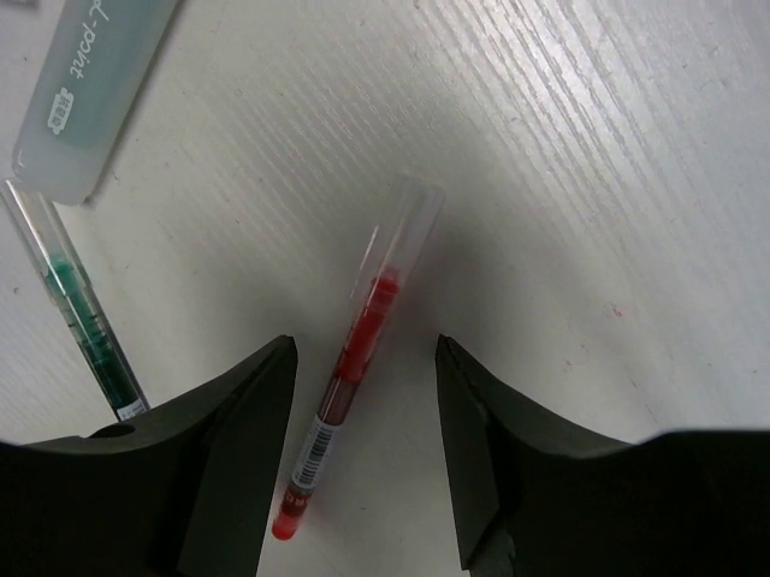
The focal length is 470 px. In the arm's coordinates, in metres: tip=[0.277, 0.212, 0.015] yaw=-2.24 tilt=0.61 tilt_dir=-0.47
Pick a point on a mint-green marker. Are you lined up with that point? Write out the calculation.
Mint-green marker: at (90, 96)
Going straight down, the gripper lands at: (365, 348)
Offset right in the picture ~ -0.075 m
Offset up in the picture ~ 0.074 m
Picture right, in the arm's axes = (cos(yaw), sin(yaw)) = (cos(-2.24), sin(-2.24)) = (-0.620, -0.784)
Picture up, in the arm's axes = (-sin(yaw), cos(yaw)) = (0.784, -0.620)
Move = offset right * picture right + offset up * picture up = -0.075 * (-0.620, -0.784) + 0.074 * (0.784, -0.620) = (0.105, 0.013) m
New position = tip + move = (0.277, 0.212) + (0.105, 0.013) = (0.382, 0.225) m
Distance to move = sqrt(0.105**2 + 0.013**2) = 0.106 m
Lined up (within 0.02 m)? 0.106 >= 0.02, so no
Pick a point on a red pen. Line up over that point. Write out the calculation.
Red pen: at (373, 299)
Going straight down, the gripper lands at: (365, 348)
Offset right in the picture ~ 0.003 m
Offset up in the picture ~ 0.016 m
Picture right, in the arm's axes = (cos(yaw), sin(yaw)) = (cos(-2.24), sin(-2.24)) = (-0.620, -0.784)
Picture up, in the arm's axes = (-sin(yaw), cos(yaw)) = (0.784, -0.620)
Move = offset right * picture right + offset up * picture up = 0.003 * (-0.620, -0.784) + 0.016 * (0.784, -0.620) = (0.011, -0.012) m
New position = tip + move = (0.277, 0.212) + (0.011, -0.012) = (0.288, 0.200) m
Distance to move = sqrt(0.011**2 + (-0.012)**2) = 0.016 m
Lined up before moving (within 0.02 m)? 0.016 < 0.02, so yes
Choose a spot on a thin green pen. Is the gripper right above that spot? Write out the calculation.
Thin green pen: at (78, 320)
Going straight down, the gripper lands at: (365, 348)
Offset right in the picture ~ -0.100 m
Offset up in the picture ~ 0.004 m
Picture right, in the arm's axes = (cos(yaw), sin(yaw)) = (cos(-2.24), sin(-2.24)) = (-0.620, -0.784)
Picture up, in the arm's axes = (-sin(yaw), cos(yaw)) = (0.784, -0.620)
Move = offset right * picture right + offset up * picture up = -0.100 * (-0.620, -0.784) + 0.004 * (0.784, -0.620) = (0.065, 0.076) m
New position = tip + move = (0.277, 0.212) + (0.065, 0.076) = (0.342, 0.288) m
Distance to move = sqrt(0.065**2 + 0.076**2) = 0.100 m
Lined up (within 0.02 m)? 0.100 >= 0.02, so no
